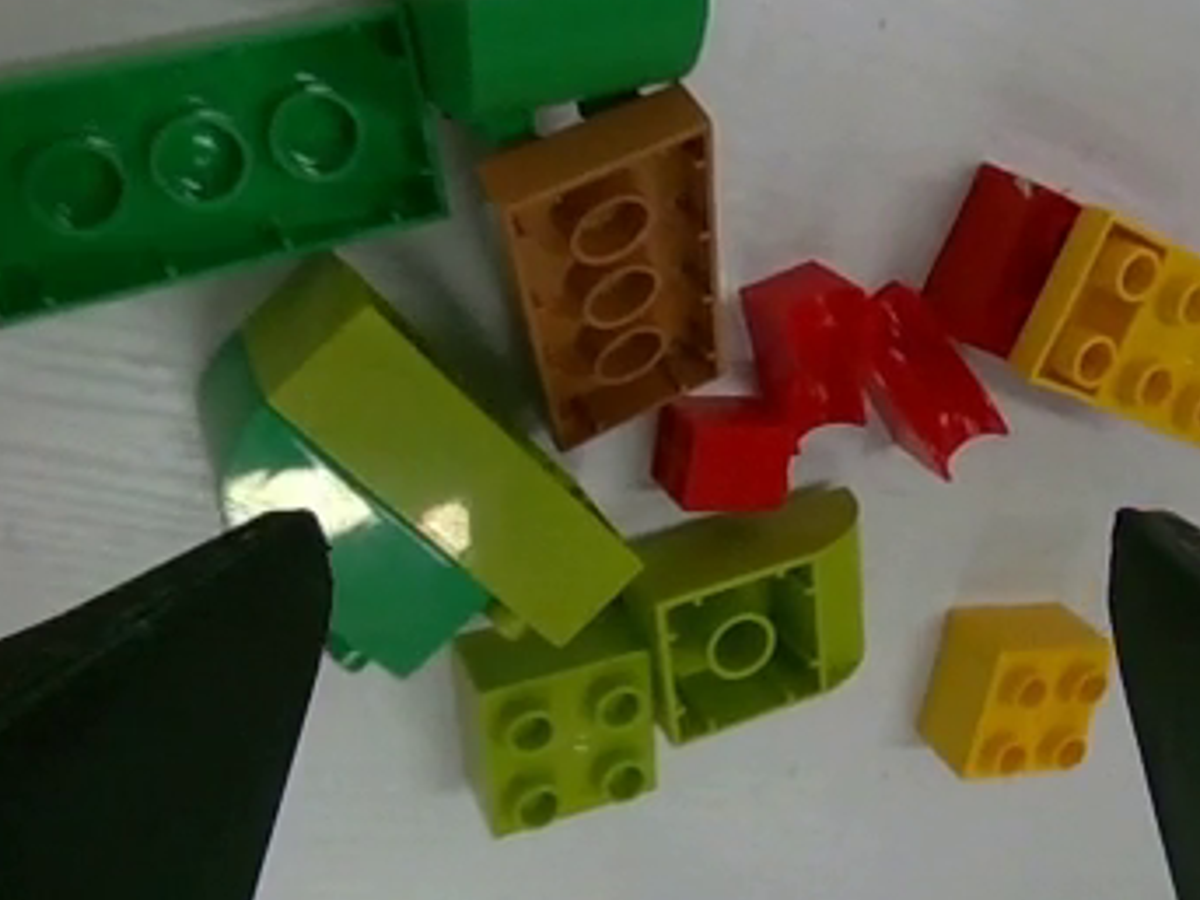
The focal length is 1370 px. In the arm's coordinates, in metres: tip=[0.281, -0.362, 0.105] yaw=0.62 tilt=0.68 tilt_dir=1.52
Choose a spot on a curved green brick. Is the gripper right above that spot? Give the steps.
Curved green brick: at (568, 12)
Spot straight below the gripper: (478, 311)
Error right in the image ≈ 0.003 m
Error up in the image ≈ 0.052 m
Image right, in the arm's axes = (cos(yaw), sin(yaw)) = (cos(0.62), sin(0.62)) = (0.814, 0.581)
Image up, in the arm's axes = (-sin(yaw), cos(yaw)) = (-0.581, 0.814)
Move = error right × image right + error up × image up = 0.003 × (0.814, 0.581) + 0.052 × (-0.581, 0.814) = (-0.028, 0.044) m
Target = tip + move = (0.281, -0.362) + (-0.028, 0.044) = (0.253, -0.318) m
Length of the move = √((-0.028)² + 0.044²) = 0.052 m
Lined up (within 0.02 m)? 0.052 ≥ 0.02, so no
